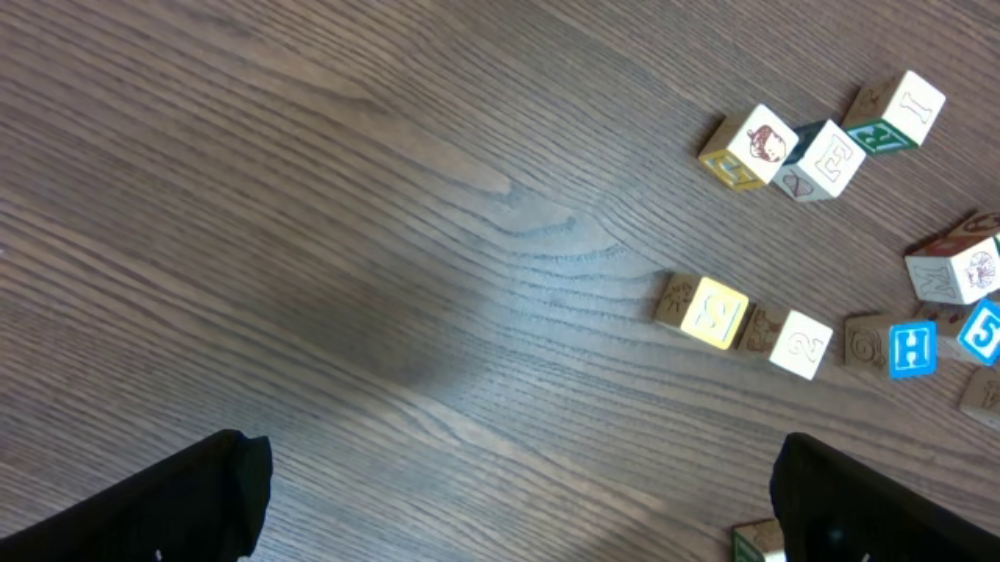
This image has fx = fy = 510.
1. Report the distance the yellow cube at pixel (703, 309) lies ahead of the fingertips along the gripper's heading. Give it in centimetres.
15.8 centimetres
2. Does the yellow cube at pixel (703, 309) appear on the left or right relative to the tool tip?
Right
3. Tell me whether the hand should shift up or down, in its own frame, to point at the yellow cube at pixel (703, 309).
Down
